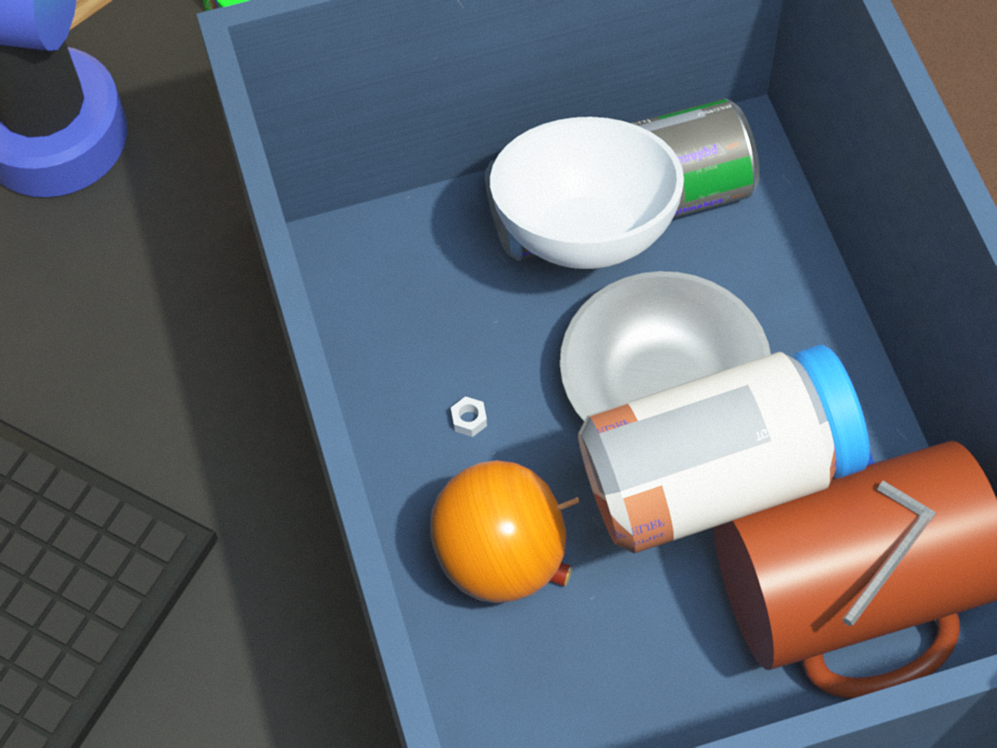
Depth to the bowl at (654, 338), please.

95.7 cm

how far the jar at (723, 446) from the point at (74, 746)

33.0 cm

Estimate depth: the nut at (467, 407).

94.1 cm

The point at (992, 179) nearer to the lens than the jar at (723, 446)?

No

Judging from the image, how far is the nut at (467, 407) from the point at (622, 89)?

18.9 cm

Give the depth of the point at (267, 56) relative to the camera.

87.9 cm

What depth does the camera see the point at (13, 54) at?

93.0 cm

